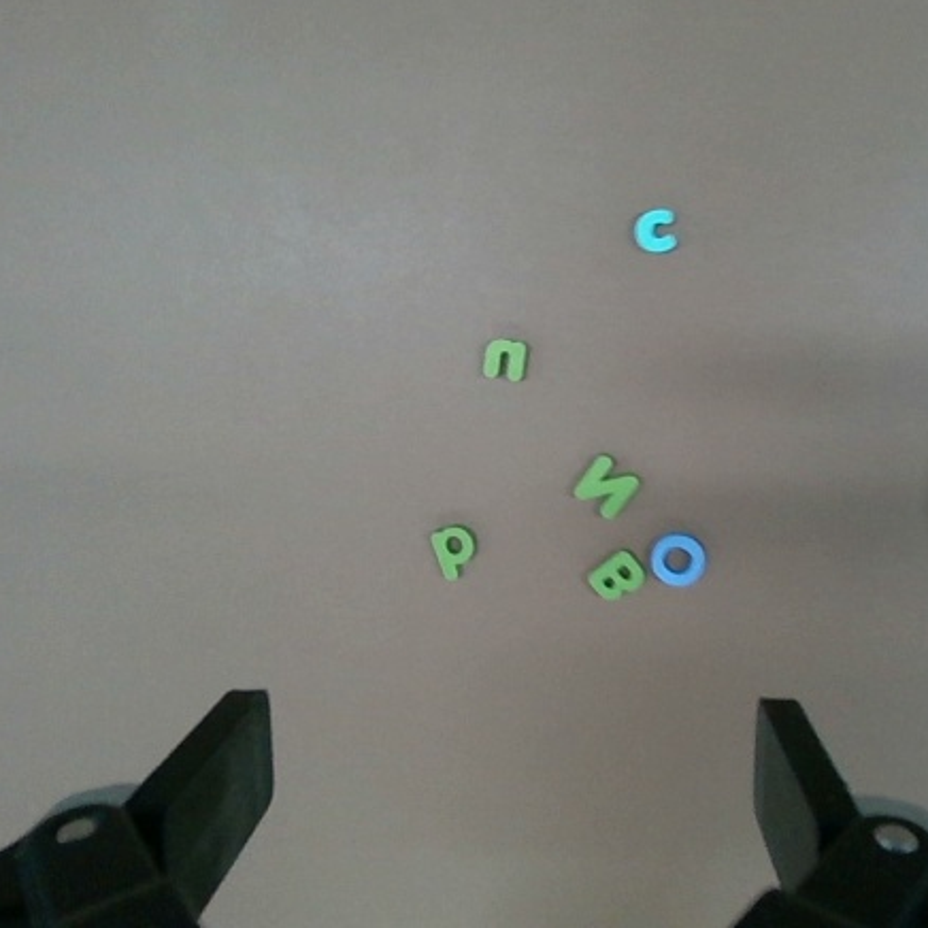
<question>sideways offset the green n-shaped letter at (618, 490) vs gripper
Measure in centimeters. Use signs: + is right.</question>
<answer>4.2</answer>
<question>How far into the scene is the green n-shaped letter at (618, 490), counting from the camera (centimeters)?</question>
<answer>51.1</answer>
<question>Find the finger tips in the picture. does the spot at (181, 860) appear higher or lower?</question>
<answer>lower</answer>
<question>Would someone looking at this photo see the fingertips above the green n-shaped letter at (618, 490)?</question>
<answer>no</answer>
